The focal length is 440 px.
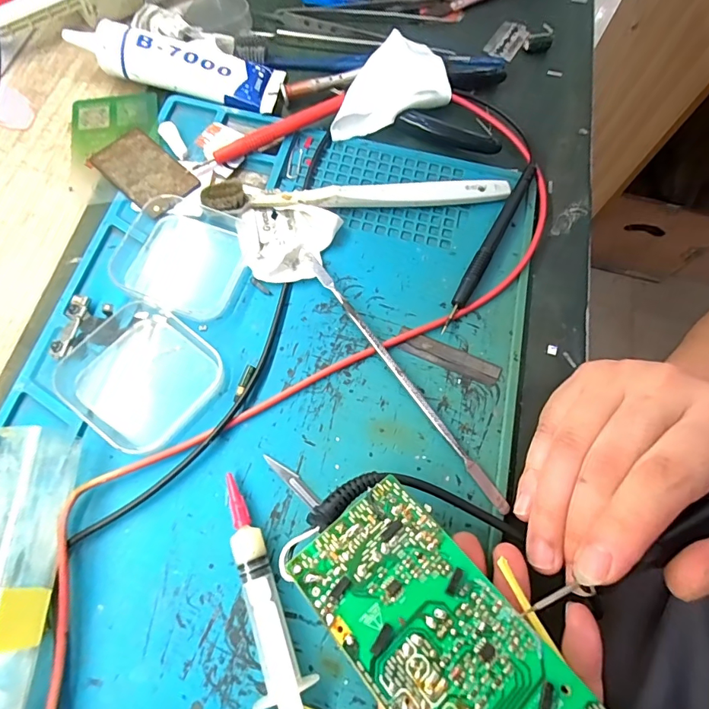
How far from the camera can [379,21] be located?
334 mm

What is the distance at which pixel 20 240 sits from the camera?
0.849 feet

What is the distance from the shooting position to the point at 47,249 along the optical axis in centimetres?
25.6

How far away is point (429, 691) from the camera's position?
0.149m

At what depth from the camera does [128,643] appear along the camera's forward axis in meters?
0.188

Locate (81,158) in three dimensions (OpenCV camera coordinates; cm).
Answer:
(-16.7, -12.0, 27.2)

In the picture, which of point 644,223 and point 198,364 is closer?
point 198,364

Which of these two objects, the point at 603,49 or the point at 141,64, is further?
the point at 603,49

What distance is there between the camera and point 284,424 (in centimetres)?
22.5

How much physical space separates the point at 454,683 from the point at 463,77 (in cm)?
34.3

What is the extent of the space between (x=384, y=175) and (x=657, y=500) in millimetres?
228

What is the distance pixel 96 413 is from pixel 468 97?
30.1cm

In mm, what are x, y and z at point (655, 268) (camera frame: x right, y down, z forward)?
(765, -218, 1128)

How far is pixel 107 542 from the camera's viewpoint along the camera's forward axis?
0.200 metres

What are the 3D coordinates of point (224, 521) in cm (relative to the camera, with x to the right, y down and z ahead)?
(-6.1, 7.8, 20.7)

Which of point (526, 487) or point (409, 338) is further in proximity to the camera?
point (409, 338)

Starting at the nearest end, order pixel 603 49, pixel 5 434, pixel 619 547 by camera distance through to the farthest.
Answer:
pixel 619 547
pixel 5 434
pixel 603 49

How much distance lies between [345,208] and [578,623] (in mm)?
235

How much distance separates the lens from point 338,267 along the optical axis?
10.16 inches

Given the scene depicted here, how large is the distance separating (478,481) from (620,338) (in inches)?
43.72

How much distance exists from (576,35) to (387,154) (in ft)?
0.638

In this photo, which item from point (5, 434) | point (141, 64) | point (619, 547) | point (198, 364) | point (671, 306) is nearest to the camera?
point (619, 547)

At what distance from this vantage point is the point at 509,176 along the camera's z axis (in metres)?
0.285
